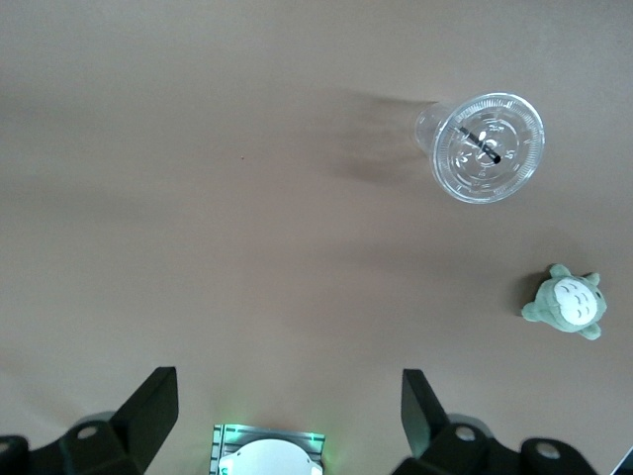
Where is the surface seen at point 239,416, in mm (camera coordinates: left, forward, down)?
(136, 654, 304)

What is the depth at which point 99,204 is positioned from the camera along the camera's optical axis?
494 millimetres

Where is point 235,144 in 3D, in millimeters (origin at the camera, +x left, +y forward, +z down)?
(102, 468, -115)

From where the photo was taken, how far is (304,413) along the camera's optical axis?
25.81 inches

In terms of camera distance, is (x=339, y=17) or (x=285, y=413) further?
(x=285, y=413)

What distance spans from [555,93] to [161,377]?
20.36 inches

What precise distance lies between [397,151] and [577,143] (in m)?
0.230

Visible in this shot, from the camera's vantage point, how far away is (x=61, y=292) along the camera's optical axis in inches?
21.45

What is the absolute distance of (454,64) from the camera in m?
0.439

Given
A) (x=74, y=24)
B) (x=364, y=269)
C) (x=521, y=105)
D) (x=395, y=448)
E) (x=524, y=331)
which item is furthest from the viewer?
(x=395, y=448)

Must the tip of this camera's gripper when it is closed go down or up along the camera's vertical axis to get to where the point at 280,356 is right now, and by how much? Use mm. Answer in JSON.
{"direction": "down", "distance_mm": 126}

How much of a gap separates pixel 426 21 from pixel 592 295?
0.410 meters

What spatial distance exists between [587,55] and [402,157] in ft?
0.783

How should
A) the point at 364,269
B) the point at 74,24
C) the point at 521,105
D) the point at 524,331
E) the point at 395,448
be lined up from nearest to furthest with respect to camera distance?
the point at 521,105, the point at 74,24, the point at 364,269, the point at 524,331, the point at 395,448

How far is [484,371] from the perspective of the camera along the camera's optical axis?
628 mm

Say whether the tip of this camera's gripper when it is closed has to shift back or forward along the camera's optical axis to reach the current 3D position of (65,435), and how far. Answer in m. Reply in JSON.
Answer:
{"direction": "back", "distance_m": 0.061}

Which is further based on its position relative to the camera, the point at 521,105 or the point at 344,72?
the point at 344,72

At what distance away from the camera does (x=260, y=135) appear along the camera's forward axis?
18.28 inches

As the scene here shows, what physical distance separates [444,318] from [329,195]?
26.4 cm

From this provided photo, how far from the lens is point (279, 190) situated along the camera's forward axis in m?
0.493

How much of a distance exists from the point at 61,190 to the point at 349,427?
582 millimetres

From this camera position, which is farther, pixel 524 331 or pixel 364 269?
pixel 524 331

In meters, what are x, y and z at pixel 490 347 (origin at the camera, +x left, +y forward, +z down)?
(-0.273, 0.608, 0.174)

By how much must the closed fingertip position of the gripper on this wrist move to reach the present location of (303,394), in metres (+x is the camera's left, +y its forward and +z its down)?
(0.016, 0.473, 0.199)

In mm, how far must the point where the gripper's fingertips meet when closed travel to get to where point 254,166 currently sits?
357

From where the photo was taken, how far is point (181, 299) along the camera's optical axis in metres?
0.555

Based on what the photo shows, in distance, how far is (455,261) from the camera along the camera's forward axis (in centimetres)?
54.3
